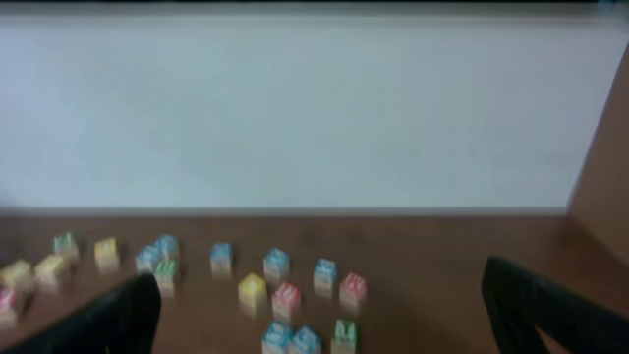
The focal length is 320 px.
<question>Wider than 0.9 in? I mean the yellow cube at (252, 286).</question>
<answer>Yes.</answer>
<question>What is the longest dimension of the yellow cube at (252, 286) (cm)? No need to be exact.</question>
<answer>I'd put the yellow cube at (252, 286) at 6 cm.</answer>
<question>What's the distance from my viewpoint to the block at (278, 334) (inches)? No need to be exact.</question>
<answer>It's 16 in away.</answer>
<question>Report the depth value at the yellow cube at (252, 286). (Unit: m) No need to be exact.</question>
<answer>0.46 m from the camera.</answer>
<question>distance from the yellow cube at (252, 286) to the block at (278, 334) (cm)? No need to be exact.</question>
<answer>About 9 cm.</answer>
